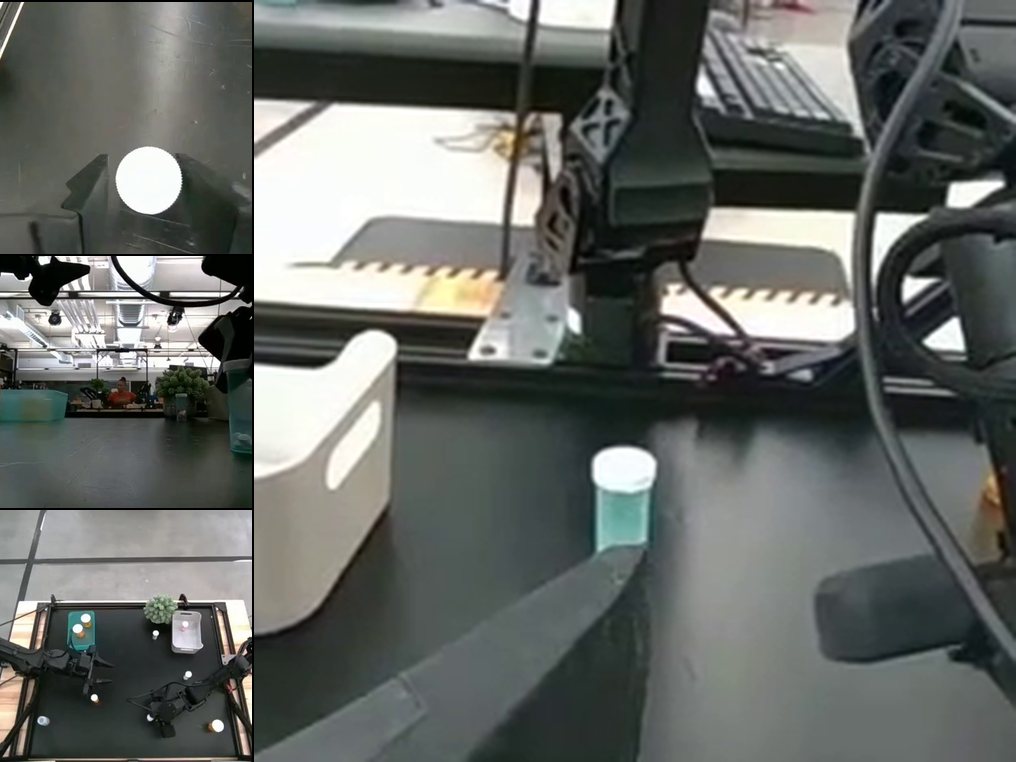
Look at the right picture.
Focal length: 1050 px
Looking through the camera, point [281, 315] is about 0.695 m away.
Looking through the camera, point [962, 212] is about 0.312 m away.
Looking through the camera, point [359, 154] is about 3.740 m away.
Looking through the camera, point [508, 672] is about 0.077 m away.
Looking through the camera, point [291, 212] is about 3.224 m away.
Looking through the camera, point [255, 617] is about 0.442 m away.
